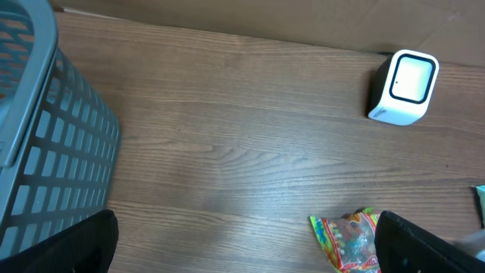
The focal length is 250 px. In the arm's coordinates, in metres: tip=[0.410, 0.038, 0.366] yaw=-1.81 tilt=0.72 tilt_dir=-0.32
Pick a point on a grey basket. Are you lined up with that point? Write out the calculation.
Grey basket: at (59, 127)
Going straight down, the gripper lands at: (227, 208)
Offset right in the picture ≈ -0.194 m
Offset up in the picture ≈ 0.087 m
Picture right, in the arm's axes = (cos(yaw), sin(yaw)) = (cos(-1.81), sin(-1.81)) = (-0.237, -0.972)
Picture up, in the arm's axes = (-sin(yaw), cos(yaw)) = (0.972, -0.237)
Move = offset right · picture right + offset up · picture up = -0.194 · (-0.237, -0.972) + 0.087 · (0.972, -0.237) = (0.131, 0.168) m
Goal = tip + move = (0.410, 0.038) + (0.131, 0.168) = (0.541, 0.206) m
Length of the move = √(0.131² + 0.168²) = 0.213 m
Lined up (within 0.02 m)? 0.213 ≥ 0.02, so no
